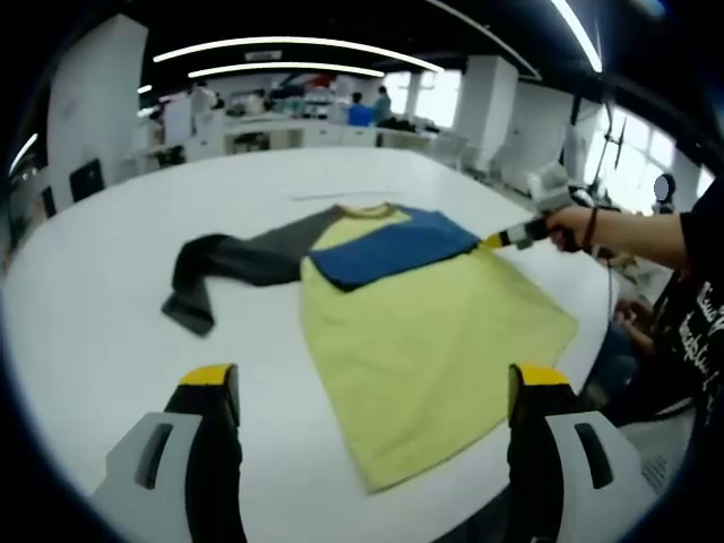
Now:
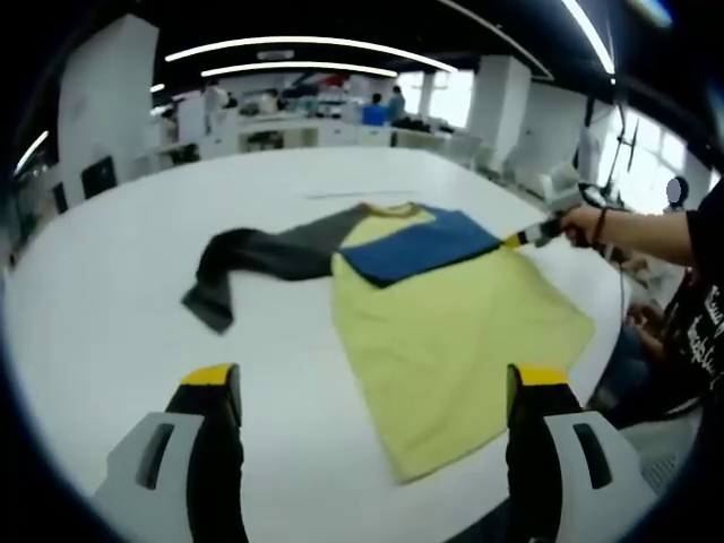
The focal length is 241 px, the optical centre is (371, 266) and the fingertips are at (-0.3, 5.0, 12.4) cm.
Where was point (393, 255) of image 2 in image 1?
[363, 257]
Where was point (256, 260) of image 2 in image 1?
[227, 266]
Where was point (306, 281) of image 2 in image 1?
[274, 286]
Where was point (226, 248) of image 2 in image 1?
[199, 254]
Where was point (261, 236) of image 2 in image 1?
[232, 242]
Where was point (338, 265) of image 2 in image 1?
[307, 269]
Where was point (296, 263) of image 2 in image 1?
[266, 268]
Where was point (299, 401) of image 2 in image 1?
[270, 407]
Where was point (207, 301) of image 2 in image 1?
[187, 307]
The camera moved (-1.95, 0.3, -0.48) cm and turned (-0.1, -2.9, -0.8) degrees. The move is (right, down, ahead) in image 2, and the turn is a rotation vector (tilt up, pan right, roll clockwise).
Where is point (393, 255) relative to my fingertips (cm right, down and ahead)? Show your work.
Match in image 1: (363, 257)
Lens distortion: too large to triangulate
Depth ~ 33.8 cm
Right of the camera = (x - centre x) * depth / focal length = (393 - 371) * 33.8 / 241 = 3.1 cm
Down from the camera = (y - centre y) * depth / focal length = (255 - 266) * 33.8 / 241 = -1.5 cm
From the fingertips = (right, down, depth) - fingertips = (3.1, -1.5, 33.8) - (-0.3, 5.0, 12.4) = (3.4, -6.5, 21.4) cm
Would the fingertips close on that exact spot? no
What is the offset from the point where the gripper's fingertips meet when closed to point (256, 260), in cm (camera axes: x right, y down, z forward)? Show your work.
Match in image 1: (227, 266)
Lens distortion: too large to triangulate
Depth ~ 28.2 cm
Right of the camera ~ -14.7 cm
Down from the camera ~ -0.7 cm
From the fingertips = (right, down, depth) - fingertips = (-14.7, -0.7, 28.2) - (-0.3, 5.0, 12.4) = (-14.4, -5.7, 15.8) cm
Would the fingertips close on that exact spot? no
